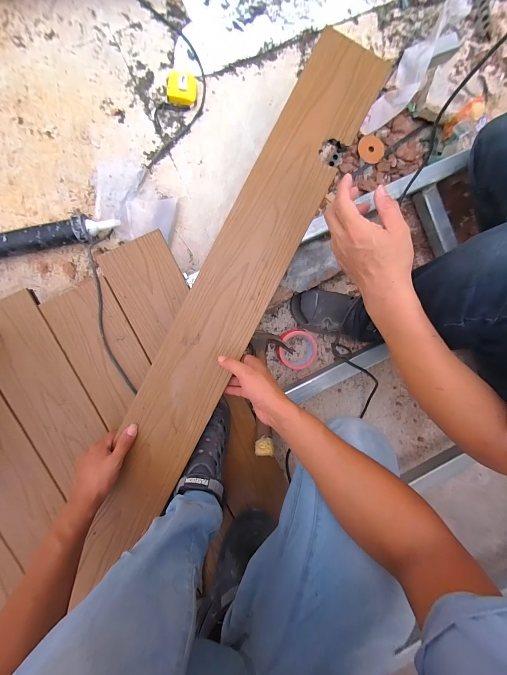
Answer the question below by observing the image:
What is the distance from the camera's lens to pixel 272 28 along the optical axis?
2.196 ft

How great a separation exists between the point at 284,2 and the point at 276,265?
702 mm

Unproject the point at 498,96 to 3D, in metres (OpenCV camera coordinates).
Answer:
(0.652, -0.643, 0.731)

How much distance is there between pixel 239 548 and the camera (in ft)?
1.825

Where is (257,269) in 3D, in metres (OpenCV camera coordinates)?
(0.008, -0.124, 0.500)

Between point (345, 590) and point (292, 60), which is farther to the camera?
point (292, 60)

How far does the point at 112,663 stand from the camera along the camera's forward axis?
0.187 m

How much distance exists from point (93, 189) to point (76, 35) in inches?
13.36

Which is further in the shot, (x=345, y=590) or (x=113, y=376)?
(x=113, y=376)

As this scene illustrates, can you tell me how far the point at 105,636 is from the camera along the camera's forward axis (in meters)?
0.203

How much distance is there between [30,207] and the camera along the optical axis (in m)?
0.638

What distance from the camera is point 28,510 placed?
1.848 ft

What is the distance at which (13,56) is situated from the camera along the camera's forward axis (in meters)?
0.616

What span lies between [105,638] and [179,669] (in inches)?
3.00

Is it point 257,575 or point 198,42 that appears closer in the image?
point 257,575

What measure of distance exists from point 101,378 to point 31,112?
0.634 meters

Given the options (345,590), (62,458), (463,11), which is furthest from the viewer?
(463,11)

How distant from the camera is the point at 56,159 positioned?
2.105 ft

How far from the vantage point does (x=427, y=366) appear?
1.102 feet

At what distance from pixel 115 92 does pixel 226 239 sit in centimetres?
50.6

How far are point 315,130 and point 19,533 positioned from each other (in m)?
0.980

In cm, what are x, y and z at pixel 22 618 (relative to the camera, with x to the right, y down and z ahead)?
(-26.5, 32.3, 31.5)

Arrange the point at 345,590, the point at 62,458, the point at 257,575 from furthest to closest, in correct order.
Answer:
the point at 62,458, the point at 257,575, the point at 345,590
